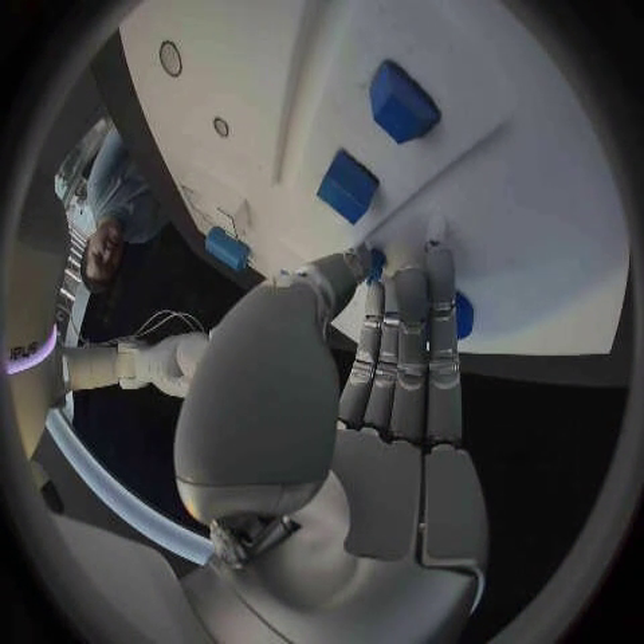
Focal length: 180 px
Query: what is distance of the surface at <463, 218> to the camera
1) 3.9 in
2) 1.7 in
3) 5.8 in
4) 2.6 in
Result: 4) 2.6 in
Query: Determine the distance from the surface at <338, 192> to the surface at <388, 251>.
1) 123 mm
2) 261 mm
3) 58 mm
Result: 3) 58 mm
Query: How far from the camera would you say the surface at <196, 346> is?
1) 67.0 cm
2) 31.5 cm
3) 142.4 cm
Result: 2) 31.5 cm
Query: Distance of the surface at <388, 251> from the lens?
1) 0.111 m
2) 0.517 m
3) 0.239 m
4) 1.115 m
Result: 1) 0.111 m
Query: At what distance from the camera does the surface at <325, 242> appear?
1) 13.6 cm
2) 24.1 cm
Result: 1) 13.6 cm
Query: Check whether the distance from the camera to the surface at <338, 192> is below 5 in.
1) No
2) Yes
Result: 2) Yes
